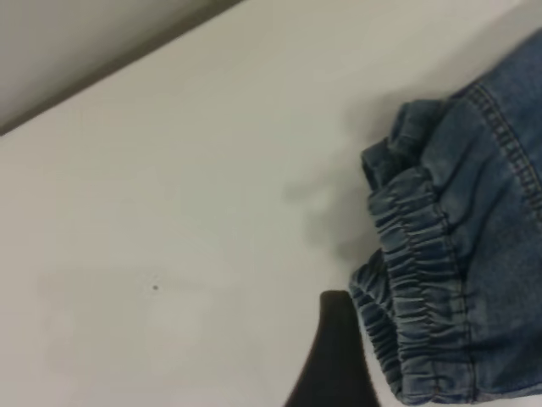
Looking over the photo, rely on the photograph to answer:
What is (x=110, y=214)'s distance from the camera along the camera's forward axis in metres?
0.387

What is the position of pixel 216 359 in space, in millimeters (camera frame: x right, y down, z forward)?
(-42, 105, 366)

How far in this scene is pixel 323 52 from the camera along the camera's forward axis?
0.365 m

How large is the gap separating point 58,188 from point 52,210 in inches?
0.68

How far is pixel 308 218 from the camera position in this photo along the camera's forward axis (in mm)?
360

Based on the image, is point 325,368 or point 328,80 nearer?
point 325,368

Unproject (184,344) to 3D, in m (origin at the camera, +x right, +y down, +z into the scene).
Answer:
(-0.065, 0.096, 0.370)

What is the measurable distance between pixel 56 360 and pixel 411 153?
0.292 m

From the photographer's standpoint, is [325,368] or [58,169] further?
[58,169]

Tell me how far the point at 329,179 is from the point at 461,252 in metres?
0.101

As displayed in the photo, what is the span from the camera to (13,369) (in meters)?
0.391

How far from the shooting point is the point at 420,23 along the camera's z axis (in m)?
0.356

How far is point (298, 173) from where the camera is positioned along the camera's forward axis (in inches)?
14.33

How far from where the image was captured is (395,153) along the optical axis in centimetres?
32.8

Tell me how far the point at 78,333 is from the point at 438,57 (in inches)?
12.64

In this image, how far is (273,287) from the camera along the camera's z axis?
362mm

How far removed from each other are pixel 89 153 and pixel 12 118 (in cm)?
10.8

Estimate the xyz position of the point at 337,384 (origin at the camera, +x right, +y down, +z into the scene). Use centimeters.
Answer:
(1.0, 2.9, 8.7)

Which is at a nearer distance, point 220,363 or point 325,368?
point 325,368

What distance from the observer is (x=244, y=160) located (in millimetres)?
371

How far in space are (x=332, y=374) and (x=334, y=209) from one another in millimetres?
271
